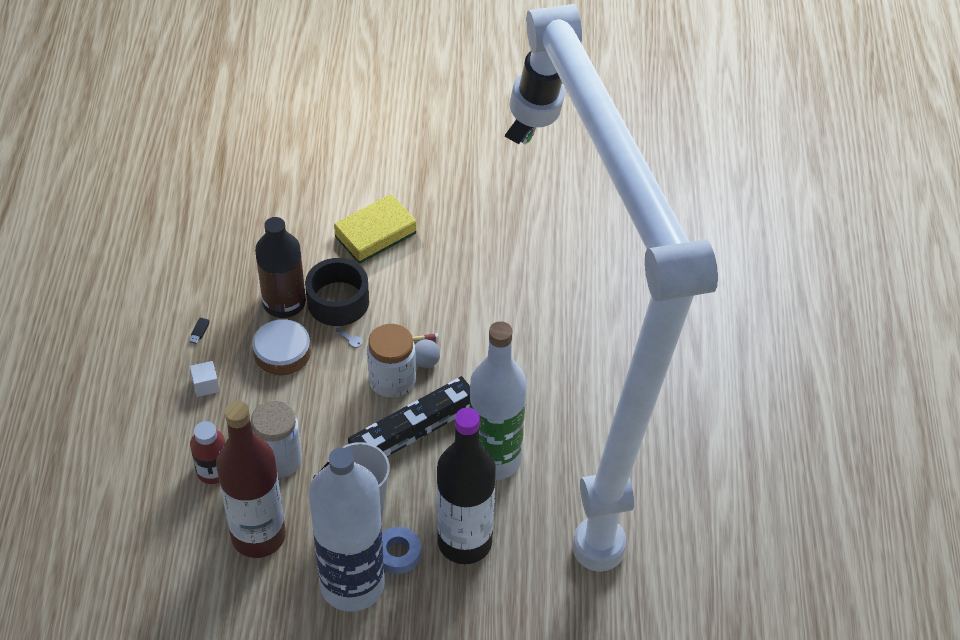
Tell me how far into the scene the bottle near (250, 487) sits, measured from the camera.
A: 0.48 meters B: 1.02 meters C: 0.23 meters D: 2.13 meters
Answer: D: 2.13 meters
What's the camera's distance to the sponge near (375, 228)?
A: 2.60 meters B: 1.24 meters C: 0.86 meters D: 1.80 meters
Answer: A: 2.60 meters
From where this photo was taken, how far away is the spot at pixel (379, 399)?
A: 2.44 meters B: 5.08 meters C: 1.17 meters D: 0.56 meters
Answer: A: 2.44 meters
